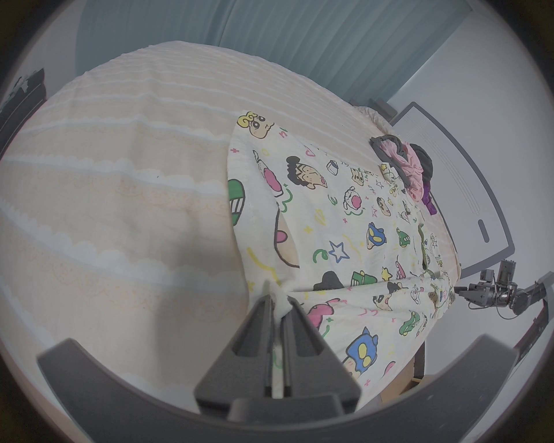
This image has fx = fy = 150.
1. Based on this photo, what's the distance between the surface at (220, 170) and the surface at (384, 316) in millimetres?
216
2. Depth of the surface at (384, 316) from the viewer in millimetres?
112
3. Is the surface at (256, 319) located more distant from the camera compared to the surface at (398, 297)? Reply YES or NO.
NO
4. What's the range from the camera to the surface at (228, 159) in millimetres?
130
